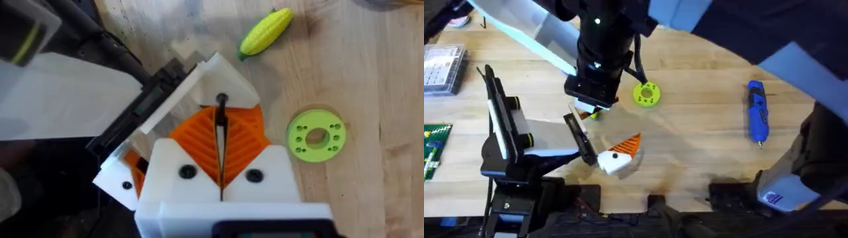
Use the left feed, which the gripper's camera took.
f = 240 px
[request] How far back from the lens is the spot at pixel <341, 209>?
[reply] 447 mm
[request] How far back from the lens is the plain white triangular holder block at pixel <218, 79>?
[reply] 198 mm
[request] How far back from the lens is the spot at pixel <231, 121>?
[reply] 166 mm
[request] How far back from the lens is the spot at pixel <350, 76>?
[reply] 367 mm
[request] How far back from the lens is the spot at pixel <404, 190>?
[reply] 425 mm
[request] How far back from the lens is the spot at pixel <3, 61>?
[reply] 98 mm
